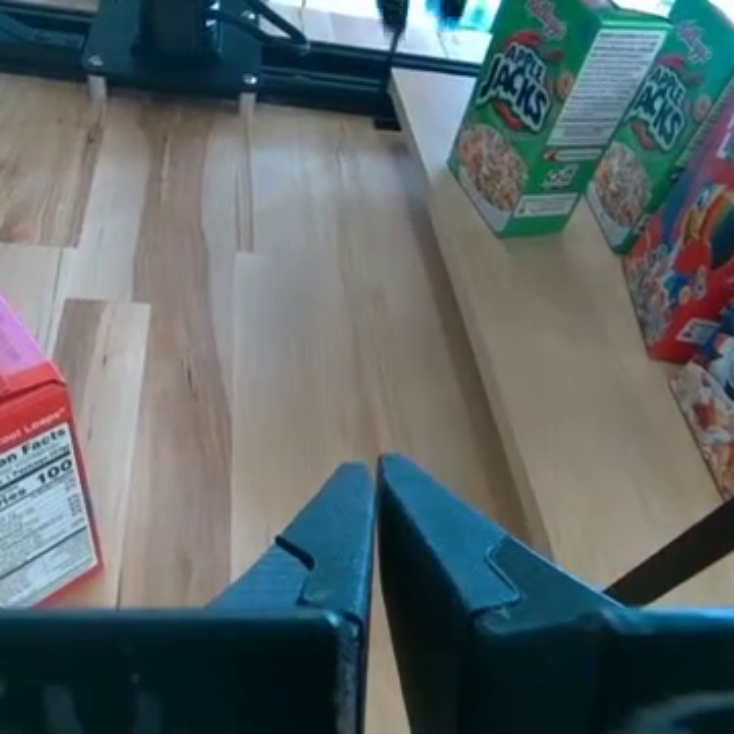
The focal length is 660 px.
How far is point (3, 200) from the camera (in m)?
0.38
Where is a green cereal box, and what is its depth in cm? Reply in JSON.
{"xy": [571, 51], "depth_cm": 29.7}
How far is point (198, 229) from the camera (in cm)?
39.8
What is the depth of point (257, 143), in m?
0.47
